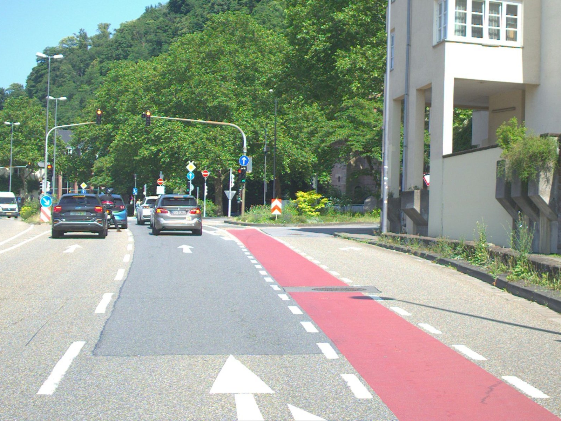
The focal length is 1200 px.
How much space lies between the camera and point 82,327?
1328 centimetres

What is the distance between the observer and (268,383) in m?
9.56

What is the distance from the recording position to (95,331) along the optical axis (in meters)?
13.0

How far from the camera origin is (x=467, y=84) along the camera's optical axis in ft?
138

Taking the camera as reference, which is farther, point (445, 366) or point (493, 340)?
point (493, 340)

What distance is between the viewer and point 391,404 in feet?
28.5

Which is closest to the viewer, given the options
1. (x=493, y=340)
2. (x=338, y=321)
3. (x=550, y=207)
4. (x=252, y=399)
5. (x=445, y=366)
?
(x=252, y=399)

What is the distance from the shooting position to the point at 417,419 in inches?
318

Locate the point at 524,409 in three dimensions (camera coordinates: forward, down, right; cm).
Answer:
(841, 138, 170)

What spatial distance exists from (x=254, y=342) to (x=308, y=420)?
156 inches

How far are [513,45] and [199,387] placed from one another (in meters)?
32.9

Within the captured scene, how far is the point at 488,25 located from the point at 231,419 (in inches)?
1326

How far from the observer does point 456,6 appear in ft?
132

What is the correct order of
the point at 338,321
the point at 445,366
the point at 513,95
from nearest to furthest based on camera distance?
the point at 445,366 < the point at 338,321 < the point at 513,95

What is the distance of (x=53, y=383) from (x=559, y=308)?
342 inches

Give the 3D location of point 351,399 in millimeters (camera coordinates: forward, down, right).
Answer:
(8869, 1380, 524)

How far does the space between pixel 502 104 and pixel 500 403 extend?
37609mm

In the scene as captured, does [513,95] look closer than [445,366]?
No

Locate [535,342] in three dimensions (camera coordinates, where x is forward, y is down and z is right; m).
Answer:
(12.37, 1.35, 2.63)

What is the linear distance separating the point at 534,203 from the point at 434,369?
69.4 feet

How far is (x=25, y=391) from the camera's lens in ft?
29.6

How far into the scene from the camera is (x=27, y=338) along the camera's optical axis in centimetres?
1226

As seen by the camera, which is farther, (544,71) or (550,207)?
(544,71)
